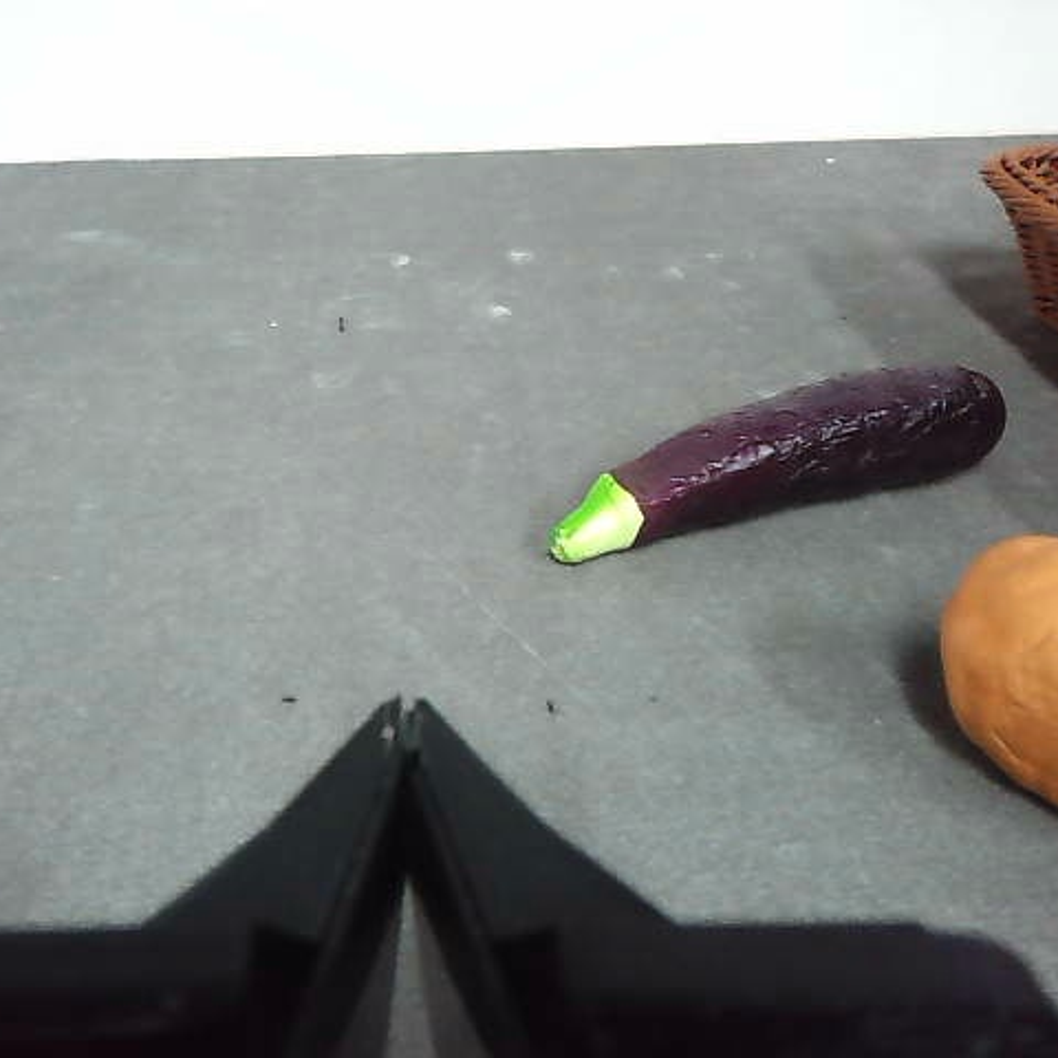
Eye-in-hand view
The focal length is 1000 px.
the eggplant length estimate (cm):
15.1
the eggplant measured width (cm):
3.7
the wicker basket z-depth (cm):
42.0
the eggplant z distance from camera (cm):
33.3
